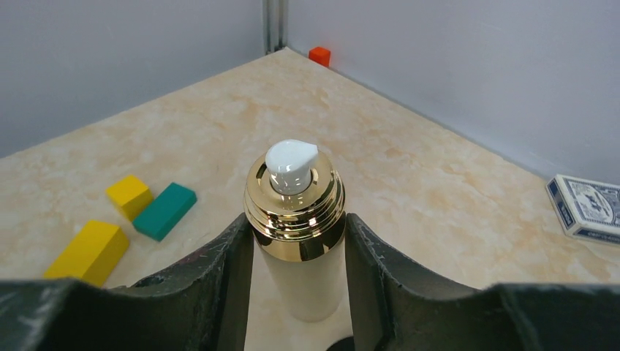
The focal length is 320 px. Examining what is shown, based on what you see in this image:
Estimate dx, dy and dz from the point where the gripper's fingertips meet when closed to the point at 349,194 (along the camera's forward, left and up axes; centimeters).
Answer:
(15.8, -4.2, 0.5)

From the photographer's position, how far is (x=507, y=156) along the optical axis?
0.386 metres

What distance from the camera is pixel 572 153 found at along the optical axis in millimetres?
346

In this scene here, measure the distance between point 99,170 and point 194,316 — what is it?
0.299 metres

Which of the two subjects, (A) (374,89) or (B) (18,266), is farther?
(A) (374,89)

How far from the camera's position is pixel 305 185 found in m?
0.113

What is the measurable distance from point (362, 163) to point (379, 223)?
0.077m

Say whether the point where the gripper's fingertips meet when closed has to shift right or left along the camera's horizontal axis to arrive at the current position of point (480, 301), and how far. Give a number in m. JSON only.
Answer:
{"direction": "right", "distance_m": 0.026}

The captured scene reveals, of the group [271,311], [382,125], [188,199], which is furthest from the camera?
[382,125]

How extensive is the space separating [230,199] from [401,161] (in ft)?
0.605

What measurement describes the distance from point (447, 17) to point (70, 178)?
0.431 meters

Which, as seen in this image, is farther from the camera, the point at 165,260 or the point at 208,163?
the point at 208,163

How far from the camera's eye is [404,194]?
31.3 cm

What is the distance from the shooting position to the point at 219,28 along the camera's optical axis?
0.472 m

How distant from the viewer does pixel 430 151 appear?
361 millimetres

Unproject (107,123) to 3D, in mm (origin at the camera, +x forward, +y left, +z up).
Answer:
(349, 227, 60)

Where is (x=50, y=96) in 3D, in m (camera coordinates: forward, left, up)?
(0.358, 0.299, 0.093)

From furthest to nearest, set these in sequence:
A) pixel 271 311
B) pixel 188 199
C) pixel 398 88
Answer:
1. pixel 398 88
2. pixel 188 199
3. pixel 271 311

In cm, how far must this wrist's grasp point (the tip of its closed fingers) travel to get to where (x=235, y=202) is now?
15.4

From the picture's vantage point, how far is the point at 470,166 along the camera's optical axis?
0.349 metres

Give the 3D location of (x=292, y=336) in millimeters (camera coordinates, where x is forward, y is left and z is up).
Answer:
(214, 12, -108)

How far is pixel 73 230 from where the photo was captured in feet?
0.838

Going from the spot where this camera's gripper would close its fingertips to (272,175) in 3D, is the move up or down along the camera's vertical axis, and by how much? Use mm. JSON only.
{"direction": "up", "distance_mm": 21}

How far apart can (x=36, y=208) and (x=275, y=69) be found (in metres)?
0.326

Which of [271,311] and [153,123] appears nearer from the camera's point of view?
[271,311]

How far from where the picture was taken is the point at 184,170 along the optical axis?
31.1 centimetres

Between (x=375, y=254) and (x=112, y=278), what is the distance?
0.220 m
